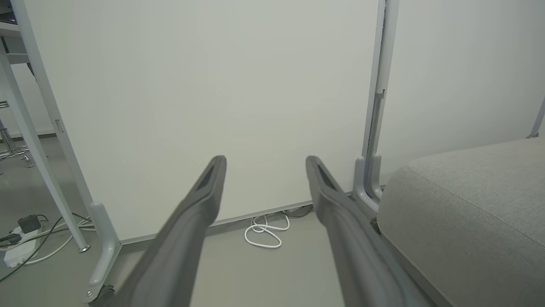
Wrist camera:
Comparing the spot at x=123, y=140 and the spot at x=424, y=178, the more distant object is the spot at x=123, y=140.
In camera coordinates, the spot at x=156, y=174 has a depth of 0.67 metres.
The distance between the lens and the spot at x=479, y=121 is 0.97 metres.
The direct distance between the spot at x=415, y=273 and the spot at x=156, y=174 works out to 0.79 metres.
